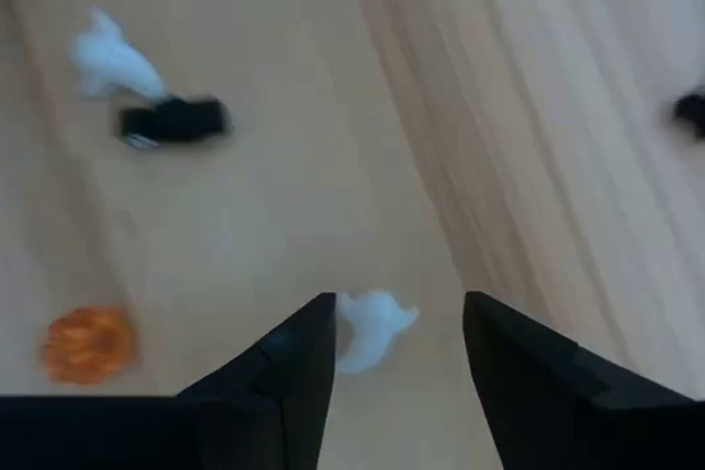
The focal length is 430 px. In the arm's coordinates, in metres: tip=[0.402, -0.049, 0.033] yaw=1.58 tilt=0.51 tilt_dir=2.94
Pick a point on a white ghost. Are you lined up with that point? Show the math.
White ghost: pixel (375, 325)
Spot straight below the gripper: (375, 305)
Error right in the image ≈ 0.001 m
Error up in the image ≈ -0.007 m
Image right, in the arm's axes = (cos(yaw), sin(yaw)) = (cos(1.58), sin(1.58)) = (-0.009, 1.000)
Image up, in the arm's axes = (-sin(yaw), cos(yaw)) = (-1.000, -0.009)
Move = error right × image right + error up × image up = 0.001 × (-0.009, 1.000) + (-0.007) × (-1.000, -0.009) = (0.007, 0.001) m
Goal = tip + move = (0.402, -0.049) + (0.007, 0.001) = (0.409, -0.048) m
Distance to move = √(0.007² + 0.001²) = 0.007 m
Lined up (within 0.02 m)? 0.007 < 0.02, so yes
